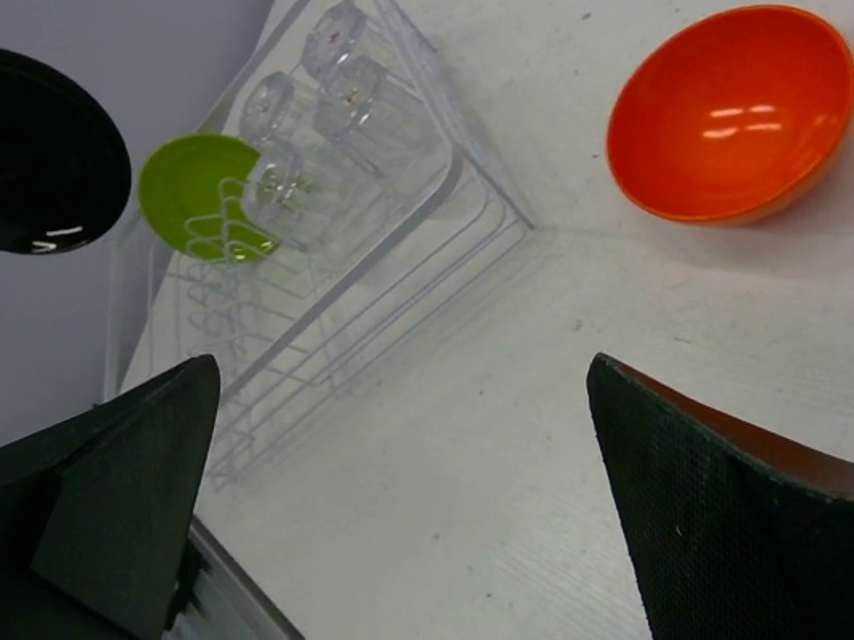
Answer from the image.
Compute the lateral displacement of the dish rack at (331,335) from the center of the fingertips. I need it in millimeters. Probably 62 mm left.
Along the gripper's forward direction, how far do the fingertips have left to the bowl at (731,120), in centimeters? 18.1 cm more.
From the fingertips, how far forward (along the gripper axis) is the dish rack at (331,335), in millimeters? About 217 mm.
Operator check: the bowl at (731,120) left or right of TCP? Right for the bowl at (731,120).
